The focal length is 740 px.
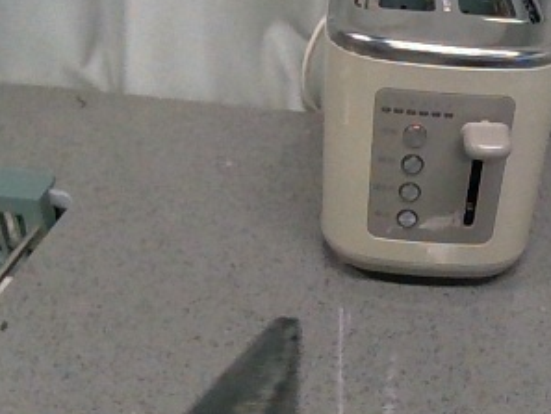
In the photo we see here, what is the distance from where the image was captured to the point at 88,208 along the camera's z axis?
0.622 m

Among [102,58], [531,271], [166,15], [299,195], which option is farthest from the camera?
[102,58]

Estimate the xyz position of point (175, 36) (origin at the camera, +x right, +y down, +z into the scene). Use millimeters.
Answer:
(-97, -169, 754)

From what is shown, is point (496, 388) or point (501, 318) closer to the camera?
point (496, 388)

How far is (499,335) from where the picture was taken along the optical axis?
0.478 meters

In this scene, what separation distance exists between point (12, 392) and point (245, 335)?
0.140 meters

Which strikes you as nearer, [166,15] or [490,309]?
[490,309]

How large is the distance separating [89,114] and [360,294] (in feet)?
1.232

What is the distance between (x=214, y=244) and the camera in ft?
1.887

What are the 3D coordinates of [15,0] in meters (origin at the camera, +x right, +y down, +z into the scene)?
(-0.250, -0.201, 0.762)

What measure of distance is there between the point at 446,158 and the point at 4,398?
297mm

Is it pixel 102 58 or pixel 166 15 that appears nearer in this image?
pixel 166 15

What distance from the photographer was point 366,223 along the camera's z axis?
0.492 meters

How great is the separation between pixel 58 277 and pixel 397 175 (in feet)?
0.835

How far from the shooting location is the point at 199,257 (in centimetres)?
56.2

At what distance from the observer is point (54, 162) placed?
0.687 metres

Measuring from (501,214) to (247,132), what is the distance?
12.40 inches

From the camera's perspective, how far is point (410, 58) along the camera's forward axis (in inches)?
16.49

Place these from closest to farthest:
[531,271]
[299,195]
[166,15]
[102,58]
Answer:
[531,271]
[299,195]
[166,15]
[102,58]

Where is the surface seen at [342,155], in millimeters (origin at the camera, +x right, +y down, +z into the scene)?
(44, -33, 475)

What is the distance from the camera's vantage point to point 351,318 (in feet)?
1.634

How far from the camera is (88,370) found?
1.541 ft

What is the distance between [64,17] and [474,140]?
19.47 inches
